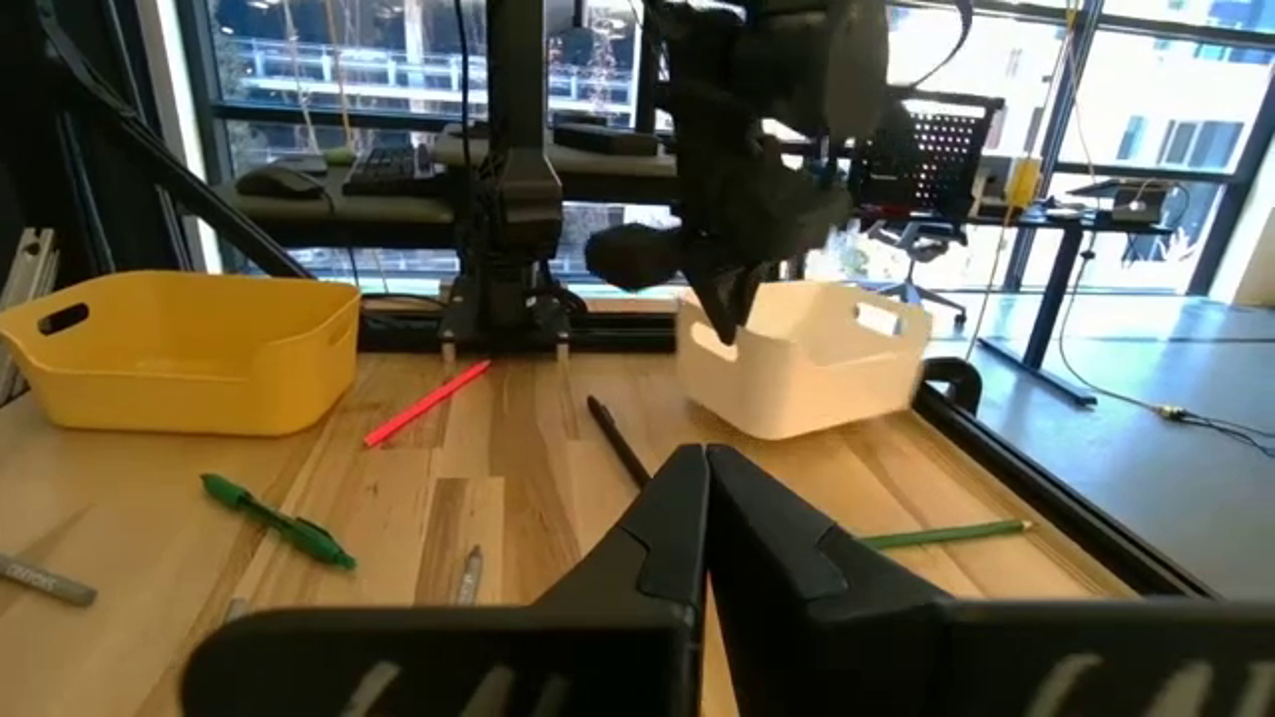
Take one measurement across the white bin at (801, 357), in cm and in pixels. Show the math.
True size ≈ 21.1 cm
Edges: (676, 359), (923, 359)
Size in the image = 923 − 676 = 247 px
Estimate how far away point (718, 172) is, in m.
0.418
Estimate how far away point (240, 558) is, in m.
0.340
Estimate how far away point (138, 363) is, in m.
0.516
